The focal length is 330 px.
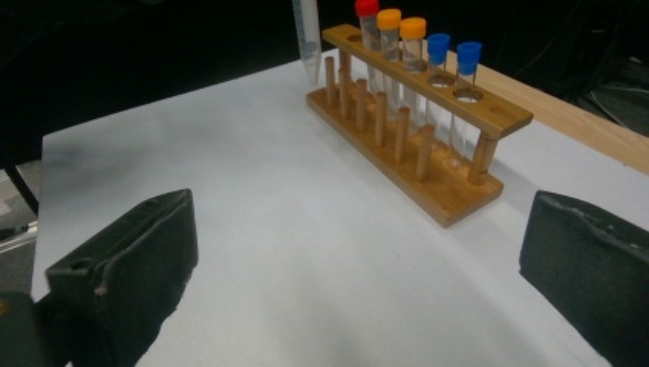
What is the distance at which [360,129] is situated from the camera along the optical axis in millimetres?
348

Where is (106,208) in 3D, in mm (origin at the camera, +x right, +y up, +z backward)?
(-208, -25, -316)

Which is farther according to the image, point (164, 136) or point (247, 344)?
point (164, 136)

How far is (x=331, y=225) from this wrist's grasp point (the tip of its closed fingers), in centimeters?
17.5

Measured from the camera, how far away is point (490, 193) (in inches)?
10.99

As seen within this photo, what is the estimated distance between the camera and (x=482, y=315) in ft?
0.725

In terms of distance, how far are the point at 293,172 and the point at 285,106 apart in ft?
0.417

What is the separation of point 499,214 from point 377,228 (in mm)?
105

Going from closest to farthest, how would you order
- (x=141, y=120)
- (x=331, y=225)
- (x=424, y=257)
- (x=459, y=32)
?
(x=424, y=257), (x=331, y=225), (x=141, y=120), (x=459, y=32)

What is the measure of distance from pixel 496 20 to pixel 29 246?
1.876 m

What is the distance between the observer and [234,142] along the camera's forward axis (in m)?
0.379

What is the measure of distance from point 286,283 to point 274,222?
0.202ft

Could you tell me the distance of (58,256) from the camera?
279 millimetres

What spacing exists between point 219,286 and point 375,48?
10.18 inches

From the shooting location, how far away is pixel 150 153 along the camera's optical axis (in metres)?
0.375

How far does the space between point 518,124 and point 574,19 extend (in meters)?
1.363

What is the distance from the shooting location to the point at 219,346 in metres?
0.217

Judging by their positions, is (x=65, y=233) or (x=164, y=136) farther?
(x=164, y=136)

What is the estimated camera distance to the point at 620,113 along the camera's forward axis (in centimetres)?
138.4

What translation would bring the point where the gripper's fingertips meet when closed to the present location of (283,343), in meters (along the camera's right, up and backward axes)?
(-0.035, -0.098, -0.104)

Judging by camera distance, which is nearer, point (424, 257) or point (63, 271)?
point (63, 271)

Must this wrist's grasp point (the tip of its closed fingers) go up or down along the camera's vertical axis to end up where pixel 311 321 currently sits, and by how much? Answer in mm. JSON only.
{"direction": "down", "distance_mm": 88}

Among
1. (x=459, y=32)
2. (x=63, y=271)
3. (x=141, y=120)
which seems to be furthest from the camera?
(x=459, y=32)

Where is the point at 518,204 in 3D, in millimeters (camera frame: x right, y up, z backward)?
(169, -18, -288)

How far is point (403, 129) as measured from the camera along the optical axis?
11.20 inches

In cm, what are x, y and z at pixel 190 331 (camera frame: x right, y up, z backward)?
(-9.1, -10.1, -22.6)

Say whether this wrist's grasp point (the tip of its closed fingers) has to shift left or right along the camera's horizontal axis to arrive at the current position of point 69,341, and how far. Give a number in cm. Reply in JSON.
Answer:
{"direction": "left", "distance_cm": 5.2}
